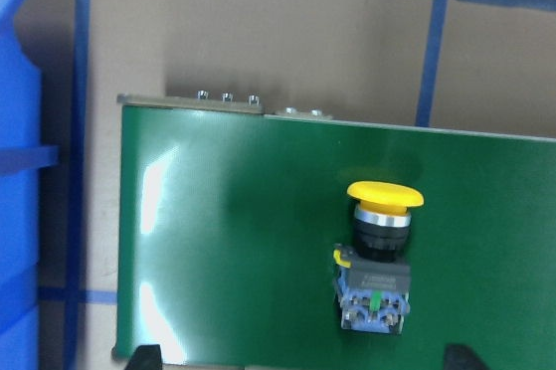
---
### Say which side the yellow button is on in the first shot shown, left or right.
Right.

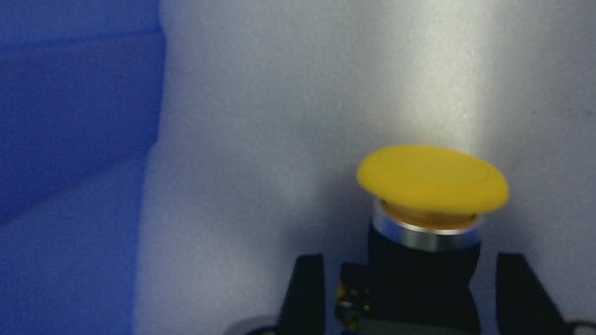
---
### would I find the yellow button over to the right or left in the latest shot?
Right.

